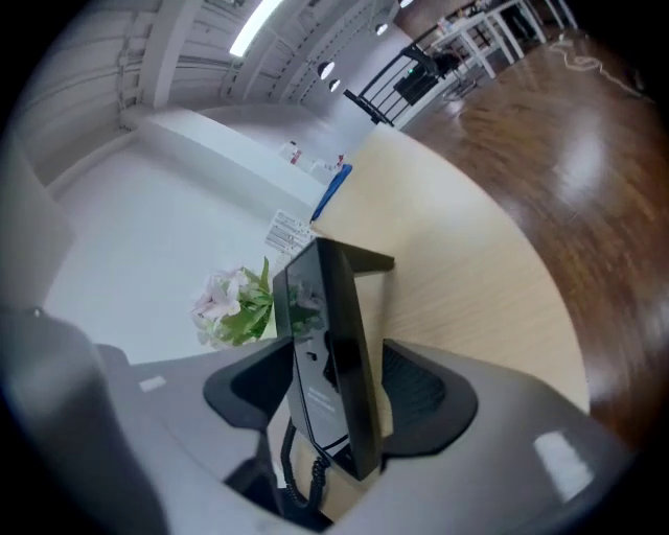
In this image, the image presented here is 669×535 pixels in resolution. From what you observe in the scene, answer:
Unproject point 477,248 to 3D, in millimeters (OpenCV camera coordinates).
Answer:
(117, -13, 108)

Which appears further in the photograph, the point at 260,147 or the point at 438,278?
the point at 260,147

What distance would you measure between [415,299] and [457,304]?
0.134 feet

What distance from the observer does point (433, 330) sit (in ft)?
0.38

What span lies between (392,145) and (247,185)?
1.17 meters

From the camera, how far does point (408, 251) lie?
0.17m

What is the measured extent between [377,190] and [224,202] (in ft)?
4.08

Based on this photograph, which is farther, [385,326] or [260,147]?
[260,147]

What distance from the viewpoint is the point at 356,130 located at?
12.994 feet

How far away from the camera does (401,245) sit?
188 millimetres

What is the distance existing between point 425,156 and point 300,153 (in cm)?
194.9

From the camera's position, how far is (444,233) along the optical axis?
5.55 inches

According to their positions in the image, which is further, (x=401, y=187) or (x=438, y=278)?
(x=401, y=187)

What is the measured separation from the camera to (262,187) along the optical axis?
1.09m

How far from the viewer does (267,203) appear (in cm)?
119.2

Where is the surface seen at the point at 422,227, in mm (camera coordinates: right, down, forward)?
(99, -43, 169)

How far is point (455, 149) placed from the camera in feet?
3.44
